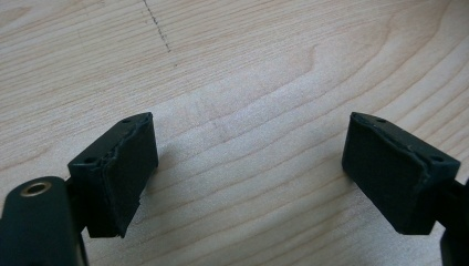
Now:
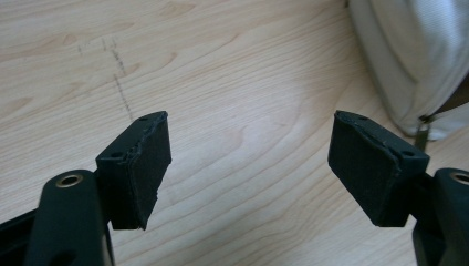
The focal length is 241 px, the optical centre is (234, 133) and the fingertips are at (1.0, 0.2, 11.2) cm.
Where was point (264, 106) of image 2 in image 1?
[340, 21]
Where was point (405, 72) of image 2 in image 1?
out of view
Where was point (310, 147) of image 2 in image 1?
[410, 73]
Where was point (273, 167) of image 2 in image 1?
[361, 98]
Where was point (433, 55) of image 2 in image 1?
out of view
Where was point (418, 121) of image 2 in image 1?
out of view
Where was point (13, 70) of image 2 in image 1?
out of view
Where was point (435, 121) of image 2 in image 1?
out of view
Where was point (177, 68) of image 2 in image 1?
out of view
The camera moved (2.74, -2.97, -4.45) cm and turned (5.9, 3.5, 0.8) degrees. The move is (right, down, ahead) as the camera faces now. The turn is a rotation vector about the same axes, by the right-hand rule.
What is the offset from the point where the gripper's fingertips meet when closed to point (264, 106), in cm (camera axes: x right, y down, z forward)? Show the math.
In image 1: (340, 21)
Lens distortion: small
Without the rotation = (340, 21) rotated by (-5.9, -3.5, -0.8) degrees = (318, 51)
Disparity in y = 51 - 106 = -55 px
Pixels from centre = 51 - 133 = -82 px
Depth = (focal length · move down - pixels from centre · move ahead) / disparity = (241 · (-2.97) - (-82) · (-4.45)) / (-55) = (-715.77 - 364.9) / (-55) = -1080.67 / (-55) = 19.6 cm
Right of the camera = (x - centre x) · depth / focal length = (264 - 234) · 19.6 / 241 = 2.4 cm
Down from the camera = (y - centre y) · depth / focal length = (106 - 133) · 19.6 / 241 = -2.2 cm
From the fingertips = (right, down, depth) - fingertips = (2.4, -2.2, 19.6) - (1.0, 0.2, 11.2) = (1.4, -2.4, 8.4) cm
Would closing now pinch that exact spot? no
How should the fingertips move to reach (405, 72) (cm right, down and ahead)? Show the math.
In image 1: out of view, so can't triangulate
Depth by eye ≈ 17.0 cm
Right of the camera = (x - centre x) · depth / focal length = (405 - 234) · 17.0 / 241 = 12.1 cm
Down from the camera = (y - centre y) · depth / focal length = (72 - 133) · 17.0 / 241 = -4.3 cm
From the fingertips = (right, down, depth) - fingertips = (12.1, -4.3, 17.0) - (1.0, 0.2, 11.2) = (11.1, -4.5, 5.8) cm
Would closing now pinch that exact spot? no
